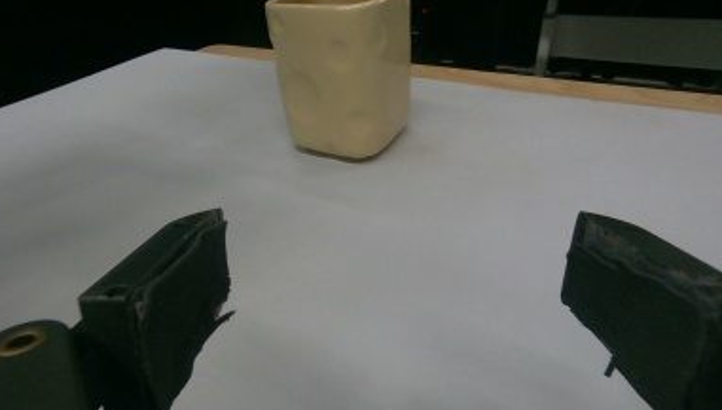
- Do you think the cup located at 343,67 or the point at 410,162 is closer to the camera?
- Looks like the cup located at 343,67.
